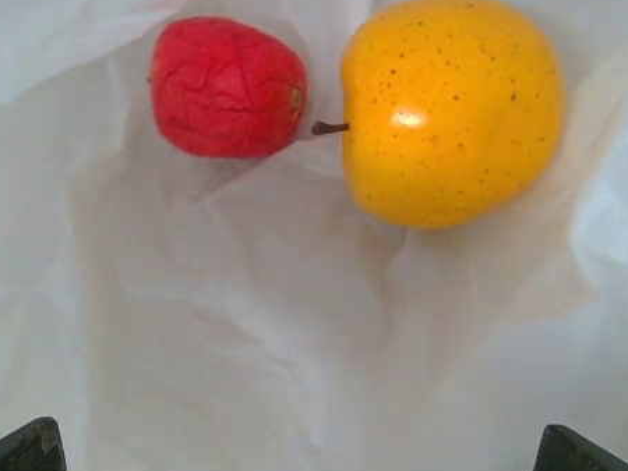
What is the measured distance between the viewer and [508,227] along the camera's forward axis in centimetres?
21.4

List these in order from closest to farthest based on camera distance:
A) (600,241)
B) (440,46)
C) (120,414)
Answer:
(440,46) < (600,241) < (120,414)

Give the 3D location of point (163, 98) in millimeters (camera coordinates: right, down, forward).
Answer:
(-60, -55, 222)

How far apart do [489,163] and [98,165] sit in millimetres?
197

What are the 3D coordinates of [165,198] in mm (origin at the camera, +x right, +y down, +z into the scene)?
(-70, -17, 258)

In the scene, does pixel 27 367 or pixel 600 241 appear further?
pixel 27 367

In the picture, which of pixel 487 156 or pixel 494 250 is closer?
pixel 487 156

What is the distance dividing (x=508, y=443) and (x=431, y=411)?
2.8cm

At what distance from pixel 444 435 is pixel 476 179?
0.091 metres

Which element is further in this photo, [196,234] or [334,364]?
[196,234]

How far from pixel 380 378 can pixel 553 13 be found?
0.168m

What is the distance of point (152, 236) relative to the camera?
0.827ft

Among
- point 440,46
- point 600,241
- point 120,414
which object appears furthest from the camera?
point 120,414

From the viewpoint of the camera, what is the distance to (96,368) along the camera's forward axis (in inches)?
9.43

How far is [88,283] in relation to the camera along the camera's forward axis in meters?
0.257

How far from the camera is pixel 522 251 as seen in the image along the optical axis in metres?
0.210

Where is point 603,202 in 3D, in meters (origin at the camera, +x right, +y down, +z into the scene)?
(0.105, -0.012, 0.203)

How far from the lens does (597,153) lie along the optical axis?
209mm

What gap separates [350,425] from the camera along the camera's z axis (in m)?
0.204

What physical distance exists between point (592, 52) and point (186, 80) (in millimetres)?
162

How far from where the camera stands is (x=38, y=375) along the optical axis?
9.67 inches

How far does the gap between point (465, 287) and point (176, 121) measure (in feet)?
0.432

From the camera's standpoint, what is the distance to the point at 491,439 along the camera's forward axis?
191 mm
